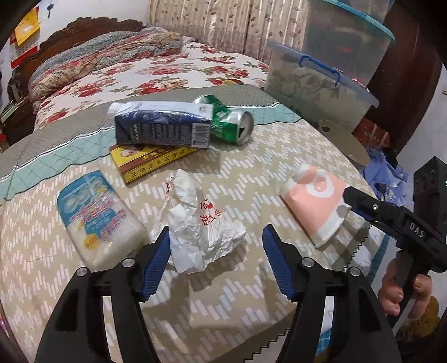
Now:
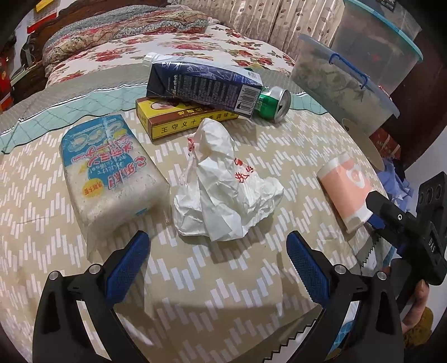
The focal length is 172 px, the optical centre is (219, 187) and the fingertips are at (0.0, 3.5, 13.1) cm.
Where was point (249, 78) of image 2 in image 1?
[199, 114]
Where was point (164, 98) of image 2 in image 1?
[131, 144]
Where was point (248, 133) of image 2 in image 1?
[212, 161]
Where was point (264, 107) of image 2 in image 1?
[225, 134]
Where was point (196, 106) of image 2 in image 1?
[159, 148]
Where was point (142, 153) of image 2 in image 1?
[121, 206]
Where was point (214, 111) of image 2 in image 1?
[176, 149]
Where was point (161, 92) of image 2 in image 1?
[127, 139]
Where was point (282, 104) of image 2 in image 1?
[244, 126]
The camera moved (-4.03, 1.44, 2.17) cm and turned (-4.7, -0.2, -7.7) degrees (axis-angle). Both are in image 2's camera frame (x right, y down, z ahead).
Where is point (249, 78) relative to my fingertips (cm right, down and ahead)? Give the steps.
In image 1: (199, 114)
Lens distortion: too large to triangulate
Depth ≈ 14.4 cm
Right of the camera ≈ 3.0 cm
Down from the camera ≈ -10.9 cm
From the fingertips = (right, down, depth) − fingertips = (3.0, -10.9, 14.4) − (0.0, 3.5, 13.1) = (3.0, -14.4, 1.3) cm
Would the fingertips close on that exact spot? no
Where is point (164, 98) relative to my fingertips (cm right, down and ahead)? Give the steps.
In image 1: (131, 144)
Lens distortion: too large to triangulate
Depth ≈ 17.3 cm
Right of the camera ≈ -6.4 cm
Down from the camera ≈ -10.4 cm
From the fingertips = (right, down, depth) − fingertips = (-6.4, -10.4, 17.3) − (0.0, 3.5, 13.1) = (-6.4, -13.9, 4.2) cm
Would the fingertips close on that exact spot? no
